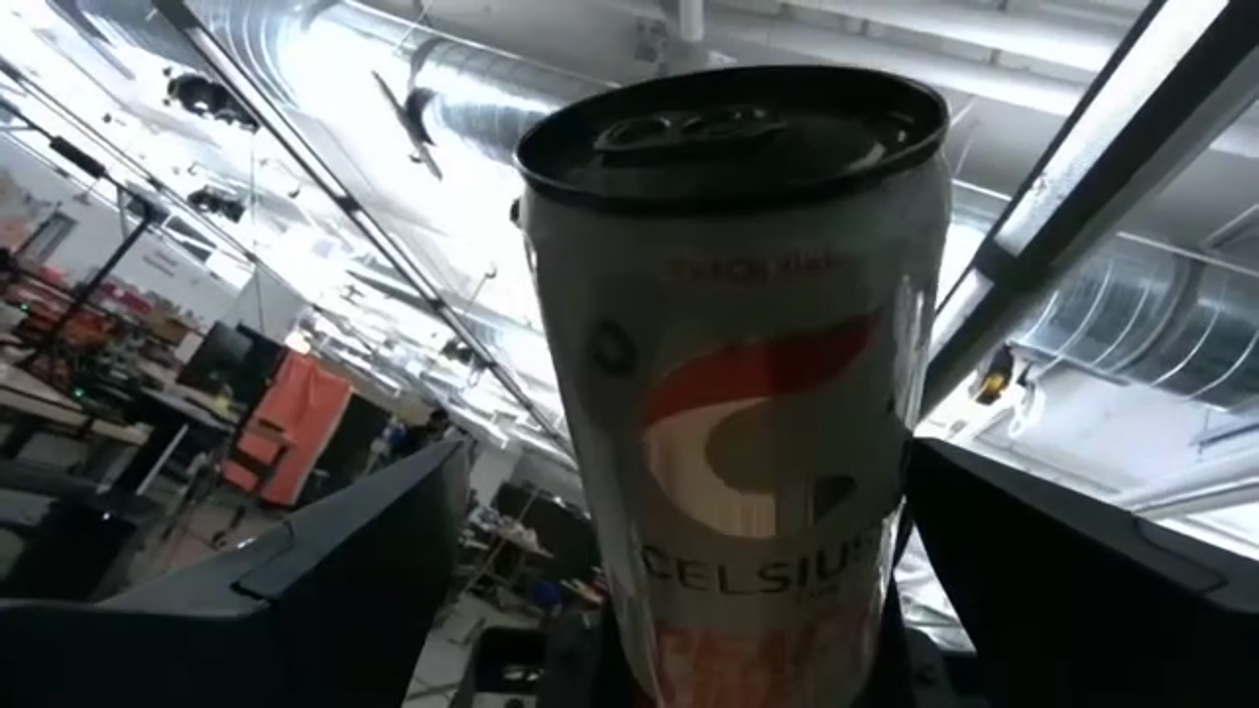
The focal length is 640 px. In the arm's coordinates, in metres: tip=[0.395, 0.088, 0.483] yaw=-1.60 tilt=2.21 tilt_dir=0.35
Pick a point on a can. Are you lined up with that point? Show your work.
Can: pixel (736, 199)
Going straight down, the gripper lands at: (646, 568)
Offset right in the image ≈ -0.008 m (as if seen from straight overhead; perspective puts the point's pixel right of the landing spot)
Offset up in the image ≈ -0.049 m (as if seen from straight overhead; perspective puts the point's pixel above the landing spot)
Image right, in the arm's axes = (cos(yaw), sin(yaw)) = (cos(-1.60), sin(-1.60)) = (-0.029, -1.000)
Image up, in the arm's axes = (-sin(yaw), cos(yaw)) = (1.000, -0.029)
Move = offset right × image right + offset up × image up = -0.008 × (-0.029, -1.000) + (-0.049) × (1.000, -0.029) = (-0.049, 0.009) m
Target = tip + move = (0.395, 0.088) + (-0.049, 0.009) = (0.346, 0.097) m
Distance to move = √((-0.049)² + 0.009²) = 0.050 m
Lined up (within 0.02 m)? 0.050 ≥ 0.02, so no
